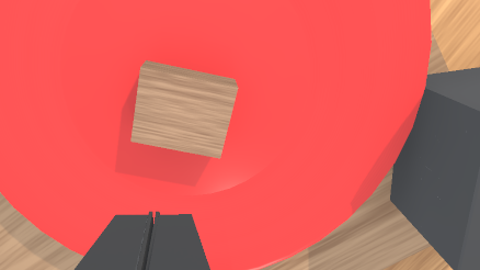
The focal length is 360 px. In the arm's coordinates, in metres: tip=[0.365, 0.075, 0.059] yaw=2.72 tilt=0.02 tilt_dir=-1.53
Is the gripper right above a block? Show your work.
Block: pixel (183, 109)
Going straight down, the gripper lands at: (179, 113)
Error right in the picture ~ 0.002 m
Error up in the picture ~ 0.002 m
Picture right, in the arm's axes = (cos(yaw), sin(yaw)) = (cos(2.72), sin(2.72)) = (-0.912, 0.409)
Picture up, in the arm's axes = (-sin(yaw), cos(yaw)) = (-0.409, -0.912)
Move = error right * picture right + error up * picture up = 0.002 * (-0.912, 0.409) + 0.002 * (-0.409, -0.912) = (-0.003, -0.001) m
Goal = tip + move = (0.365, 0.075) + (-0.003, -0.001) = (0.362, 0.074) m
Length of the move = sqrt((-0.003)**2 + (-0.001)**2) = 0.003 m
Lined up (within 0.02 m)? 0.003 < 0.02, so yes
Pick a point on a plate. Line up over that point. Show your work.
Plate: pixel (244, 23)
Going straight down, the gripper lands at: (179, 113)
Error right in the picture ~ 0.032 m
Error up in the picture ~ 0.038 m
Picture right, in the arm's axes = (cos(yaw), sin(yaw)) = (cos(2.72), sin(2.72)) = (-0.912, 0.409)
Picture up, in the arm's axes = (-sin(yaw), cos(yaw)) = (-0.409, -0.912)
Move = error right * picture right + error up * picture up = 0.032 * (-0.912, 0.409) + 0.038 * (-0.409, -0.912) = (-0.045, -0.022) m
Goal = tip + move = (0.365, 0.075) + (-0.045, -0.022) = (0.320, 0.053) m
Length of the move = sqrt((-0.045)**2 + (-0.022)**2) = 0.050 m
Lined up before moving (within 0.02 m)? 0.050 >= 0.02, so no
